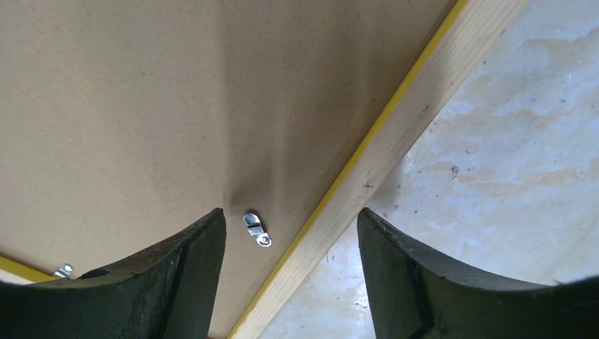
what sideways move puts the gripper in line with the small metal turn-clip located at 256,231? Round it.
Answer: 2 centimeters left
